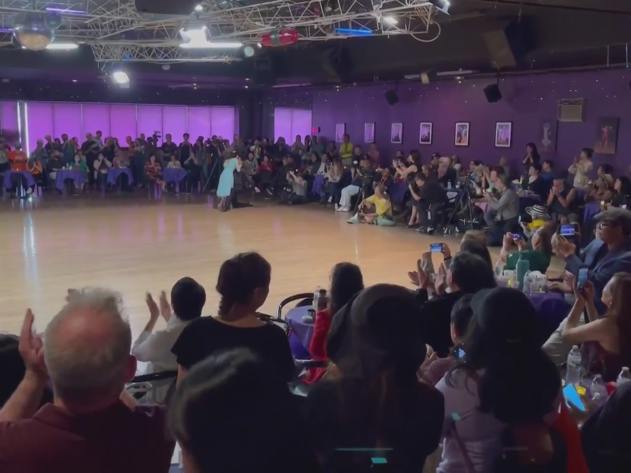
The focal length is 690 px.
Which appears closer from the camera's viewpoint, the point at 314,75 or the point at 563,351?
the point at 563,351

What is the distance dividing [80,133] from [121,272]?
12.2m

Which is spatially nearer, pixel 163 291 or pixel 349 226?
pixel 163 291

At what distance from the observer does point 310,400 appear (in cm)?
170

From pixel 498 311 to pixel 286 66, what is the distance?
1347 centimetres

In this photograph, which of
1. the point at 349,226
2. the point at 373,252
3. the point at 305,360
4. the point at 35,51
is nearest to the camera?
the point at 305,360

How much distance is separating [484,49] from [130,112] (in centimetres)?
1104

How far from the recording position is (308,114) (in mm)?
18825

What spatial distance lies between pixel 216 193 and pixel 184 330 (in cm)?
1205

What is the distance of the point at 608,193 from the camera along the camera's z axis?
352 inches

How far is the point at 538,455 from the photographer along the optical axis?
173 centimetres

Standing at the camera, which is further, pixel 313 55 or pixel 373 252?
pixel 313 55

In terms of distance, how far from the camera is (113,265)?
7.18m

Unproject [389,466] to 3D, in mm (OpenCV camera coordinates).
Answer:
(178, 558, 1693)

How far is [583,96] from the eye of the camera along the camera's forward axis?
11.4 m

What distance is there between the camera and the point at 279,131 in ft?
64.1

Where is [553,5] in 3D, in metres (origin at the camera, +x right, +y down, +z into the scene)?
(2.45, -2.39, 7.28)

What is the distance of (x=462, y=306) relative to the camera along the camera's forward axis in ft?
8.01

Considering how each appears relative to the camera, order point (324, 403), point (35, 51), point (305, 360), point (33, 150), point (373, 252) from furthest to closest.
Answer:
point (33, 150)
point (35, 51)
point (373, 252)
point (305, 360)
point (324, 403)

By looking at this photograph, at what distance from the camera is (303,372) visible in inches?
115

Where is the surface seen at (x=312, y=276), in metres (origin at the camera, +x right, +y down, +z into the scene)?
(-0.03, 0.40, 6.86)

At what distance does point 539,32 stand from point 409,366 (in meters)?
8.89

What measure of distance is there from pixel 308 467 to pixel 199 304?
1.73 m
